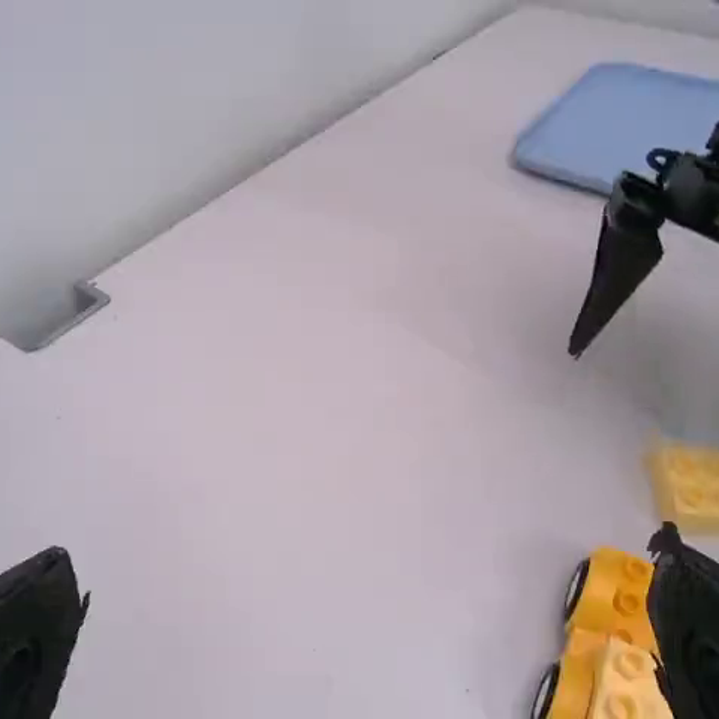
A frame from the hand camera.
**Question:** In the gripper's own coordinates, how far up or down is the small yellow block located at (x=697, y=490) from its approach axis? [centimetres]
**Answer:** 10.6 centimeters down

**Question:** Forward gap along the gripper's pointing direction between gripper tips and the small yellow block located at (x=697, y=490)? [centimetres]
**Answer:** 15.6 centimeters

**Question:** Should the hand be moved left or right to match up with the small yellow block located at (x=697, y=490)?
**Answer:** right

